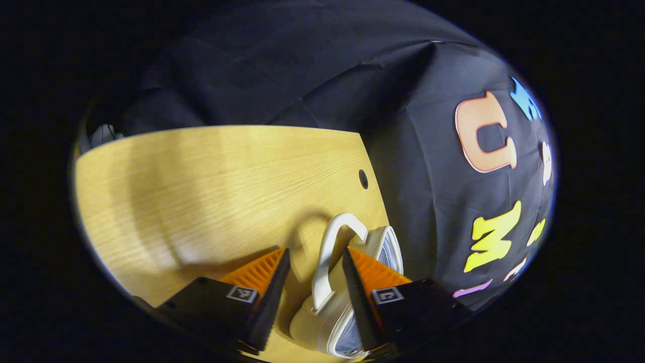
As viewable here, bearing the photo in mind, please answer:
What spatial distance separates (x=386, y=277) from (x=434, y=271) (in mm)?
702

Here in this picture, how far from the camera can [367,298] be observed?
2.37 inches

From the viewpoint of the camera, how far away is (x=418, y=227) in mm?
473

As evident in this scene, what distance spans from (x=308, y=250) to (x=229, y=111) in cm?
58.6

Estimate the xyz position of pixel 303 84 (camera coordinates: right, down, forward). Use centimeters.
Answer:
(-5.9, -35.6, 41.7)

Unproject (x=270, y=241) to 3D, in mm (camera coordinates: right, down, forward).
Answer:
(-44, 57, 126)

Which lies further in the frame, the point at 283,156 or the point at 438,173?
the point at 438,173

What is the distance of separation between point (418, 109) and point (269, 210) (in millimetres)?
495

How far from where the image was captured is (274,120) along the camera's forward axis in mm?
542

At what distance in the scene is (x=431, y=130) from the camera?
37.0cm

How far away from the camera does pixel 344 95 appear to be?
45.3cm

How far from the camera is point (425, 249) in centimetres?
47.3

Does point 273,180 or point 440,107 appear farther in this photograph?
point 440,107

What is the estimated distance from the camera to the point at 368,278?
8.0 cm

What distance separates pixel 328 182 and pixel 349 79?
423 mm

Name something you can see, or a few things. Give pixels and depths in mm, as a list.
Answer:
- worktop [201,186]: 88 mm

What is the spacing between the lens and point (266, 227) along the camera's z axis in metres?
0.128

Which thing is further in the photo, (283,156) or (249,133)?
(283,156)
